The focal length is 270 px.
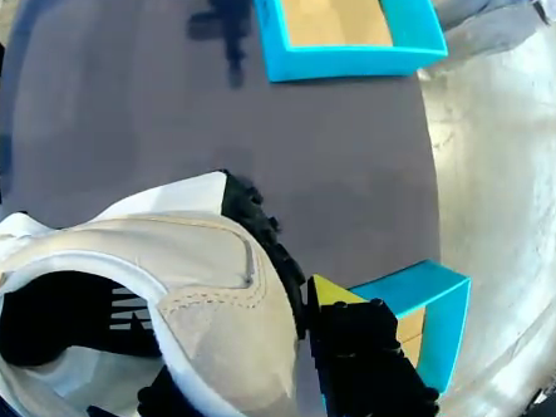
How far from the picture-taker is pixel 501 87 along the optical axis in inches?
57.66

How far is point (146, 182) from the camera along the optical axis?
16.18 inches

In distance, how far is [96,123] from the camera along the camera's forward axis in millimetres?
376

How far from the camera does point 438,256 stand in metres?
0.54

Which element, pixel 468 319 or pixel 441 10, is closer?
pixel 441 10

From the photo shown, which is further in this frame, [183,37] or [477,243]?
[477,243]

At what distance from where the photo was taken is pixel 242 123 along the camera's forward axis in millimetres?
425

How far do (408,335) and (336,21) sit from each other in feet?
2.45

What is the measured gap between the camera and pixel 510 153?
1.57 metres

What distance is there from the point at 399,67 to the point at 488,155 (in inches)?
69.25

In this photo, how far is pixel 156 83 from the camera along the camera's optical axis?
0.39 m

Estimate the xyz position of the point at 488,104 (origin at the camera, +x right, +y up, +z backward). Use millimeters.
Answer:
(1643, 758, -1451)

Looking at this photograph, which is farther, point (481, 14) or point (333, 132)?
point (481, 14)

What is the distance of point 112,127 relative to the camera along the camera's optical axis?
384 millimetres

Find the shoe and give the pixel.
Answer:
(141,287)

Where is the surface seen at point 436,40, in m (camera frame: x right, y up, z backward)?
(0.280, 0.289, -0.335)

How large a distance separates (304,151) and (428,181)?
0.961 ft

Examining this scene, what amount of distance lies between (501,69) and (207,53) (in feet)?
8.23
